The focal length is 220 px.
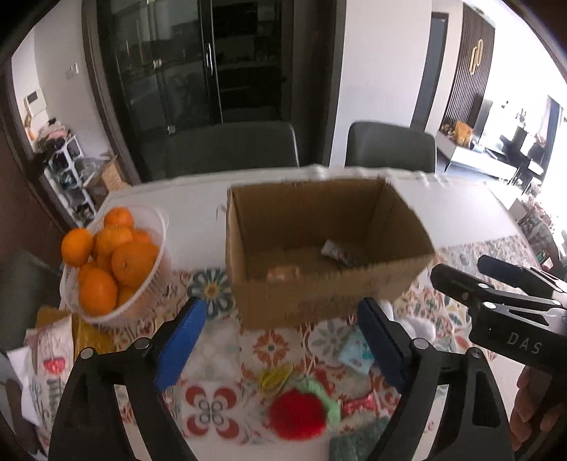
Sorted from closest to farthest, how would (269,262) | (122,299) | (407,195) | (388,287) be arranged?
(388,287) < (122,299) < (269,262) < (407,195)

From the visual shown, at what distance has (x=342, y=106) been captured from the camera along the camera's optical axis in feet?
3.724

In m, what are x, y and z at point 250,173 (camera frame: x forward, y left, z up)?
(0.552, 0.080, 0.178)

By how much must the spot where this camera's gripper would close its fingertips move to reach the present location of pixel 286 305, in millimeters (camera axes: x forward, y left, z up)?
(95, -6, -33)

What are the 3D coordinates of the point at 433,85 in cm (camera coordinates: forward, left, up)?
(172.2, -195.7, 200.1)

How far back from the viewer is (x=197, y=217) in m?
0.455

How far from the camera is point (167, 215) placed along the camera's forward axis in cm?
45.9

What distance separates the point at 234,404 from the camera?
0.235 metres

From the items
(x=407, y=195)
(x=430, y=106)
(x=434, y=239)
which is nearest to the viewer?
(x=434, y=239)

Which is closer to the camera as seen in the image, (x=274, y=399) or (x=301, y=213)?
(x=274, y=399)

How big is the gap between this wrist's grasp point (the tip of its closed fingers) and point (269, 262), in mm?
242

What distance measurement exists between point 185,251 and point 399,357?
405mm

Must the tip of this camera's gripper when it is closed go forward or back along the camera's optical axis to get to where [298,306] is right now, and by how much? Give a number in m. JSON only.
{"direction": "forward", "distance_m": 0.104}

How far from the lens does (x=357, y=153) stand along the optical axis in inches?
23.16

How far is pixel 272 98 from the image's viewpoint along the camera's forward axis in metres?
2.094

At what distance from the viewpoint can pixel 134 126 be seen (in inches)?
44.63

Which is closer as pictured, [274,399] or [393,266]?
[393,266]

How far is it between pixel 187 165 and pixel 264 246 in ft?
1.175

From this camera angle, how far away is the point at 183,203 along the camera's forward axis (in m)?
0.485

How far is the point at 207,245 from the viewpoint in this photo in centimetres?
40.5

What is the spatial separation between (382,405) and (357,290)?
0.195 m

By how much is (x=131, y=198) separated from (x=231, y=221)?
0.463 m

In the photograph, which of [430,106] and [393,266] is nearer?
[393,266]

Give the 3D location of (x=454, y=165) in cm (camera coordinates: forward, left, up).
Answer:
(187.5, -206.7, 91.0)

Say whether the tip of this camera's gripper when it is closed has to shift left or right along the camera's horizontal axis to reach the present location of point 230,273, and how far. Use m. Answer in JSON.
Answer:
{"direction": "left", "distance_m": 0.046}

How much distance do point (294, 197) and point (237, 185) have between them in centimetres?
8.0

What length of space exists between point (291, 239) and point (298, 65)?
1.367m
